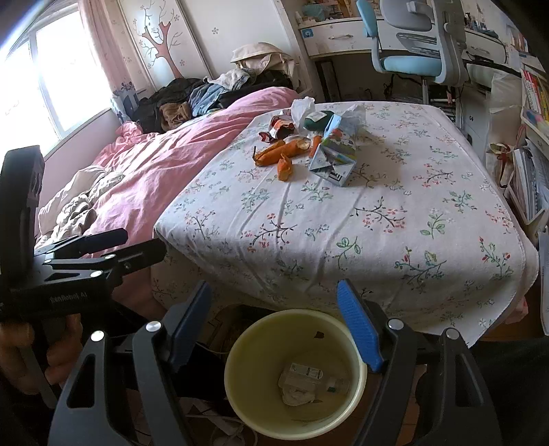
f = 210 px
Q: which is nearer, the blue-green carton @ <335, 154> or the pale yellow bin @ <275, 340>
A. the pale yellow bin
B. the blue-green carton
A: B
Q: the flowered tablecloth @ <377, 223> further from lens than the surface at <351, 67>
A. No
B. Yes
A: A
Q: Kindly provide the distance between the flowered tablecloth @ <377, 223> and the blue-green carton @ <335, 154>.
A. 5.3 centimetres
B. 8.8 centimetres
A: B
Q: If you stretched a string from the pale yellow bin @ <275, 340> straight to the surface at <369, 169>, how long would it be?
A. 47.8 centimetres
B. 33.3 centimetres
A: B
